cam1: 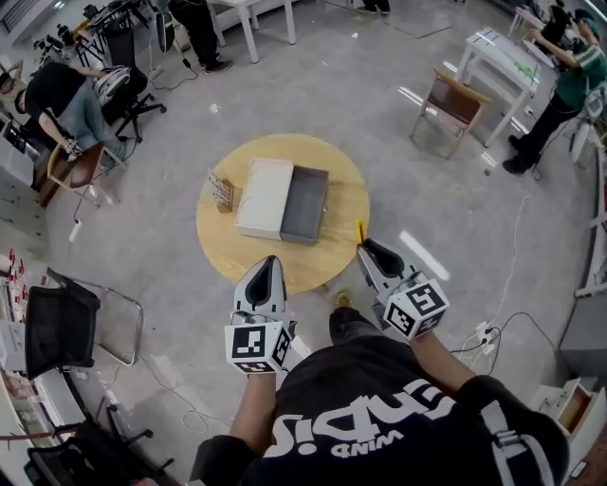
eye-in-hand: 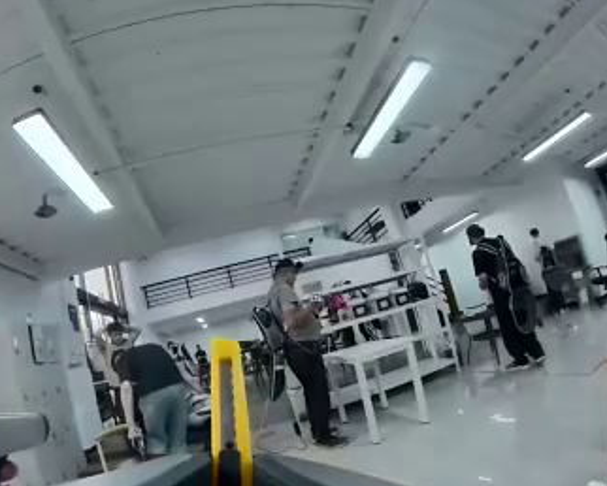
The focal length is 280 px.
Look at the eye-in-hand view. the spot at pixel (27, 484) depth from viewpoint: 3.9 ft.
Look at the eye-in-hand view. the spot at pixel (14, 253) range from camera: 8.3 ft.
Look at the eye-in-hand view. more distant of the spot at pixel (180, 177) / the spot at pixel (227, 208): The spot at pixel (227, 208).
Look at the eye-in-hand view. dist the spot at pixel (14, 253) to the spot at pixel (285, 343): 12.0 ft.
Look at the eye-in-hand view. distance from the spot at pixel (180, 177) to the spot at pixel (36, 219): 5.7 ft.
